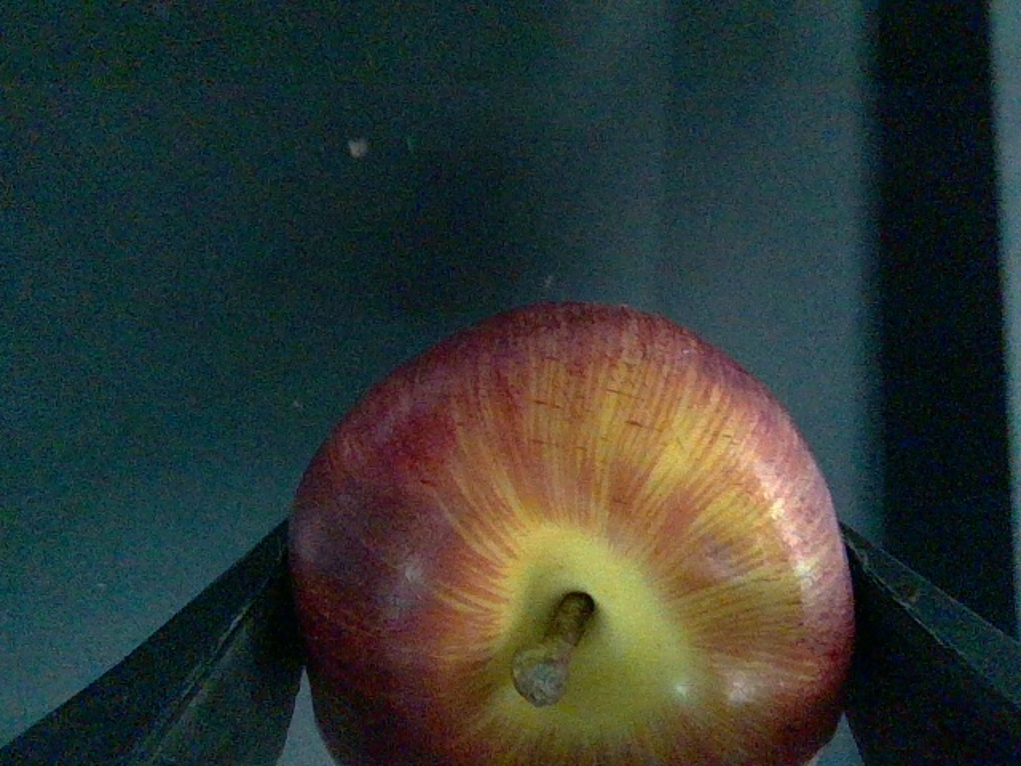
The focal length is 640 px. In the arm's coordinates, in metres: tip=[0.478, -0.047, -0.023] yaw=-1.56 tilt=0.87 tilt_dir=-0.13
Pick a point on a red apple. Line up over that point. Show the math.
Red apple: at (567, 543)
Going straight down, the gripper lands at: (560, 533)
Error right in the image ≈ -0.007 m
Error up in the image ≈ -0.005 m
Image right, in the arm's axes = (cos(yaw), sin(yaw)) = (cos(-1.56), sin(-1.56)) = (0.011, -1.000)
Image up, in the arm's axes = (-sin(yaw), cos(yaw)) = (1.000, 0.011)
Move = error right × image right + error up × image up = -0.007 × (0.011, -1.000) + (-0.005) × (1.000, 0.011) = (-0.005, 0.007) m
Goal = tip + move = (0.478, -0.047) + (-0.005, 0.007) = (0.473, -0.040) m
Distance to move = √((-0.005)² + 0.007²) = 0.009 m
Lined up to begin with (within 0.02 m)? 0.009 < 0.02, so yes
